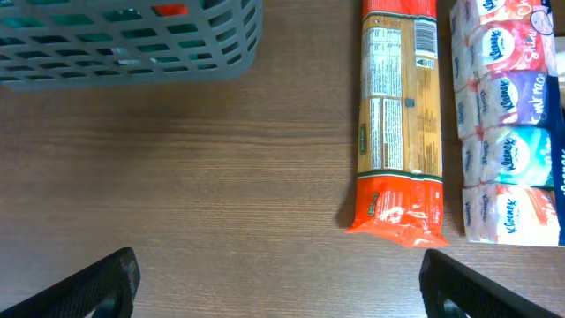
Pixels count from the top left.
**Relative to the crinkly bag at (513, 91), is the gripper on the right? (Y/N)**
N

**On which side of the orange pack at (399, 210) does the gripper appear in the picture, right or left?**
left

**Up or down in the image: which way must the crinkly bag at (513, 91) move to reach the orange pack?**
down

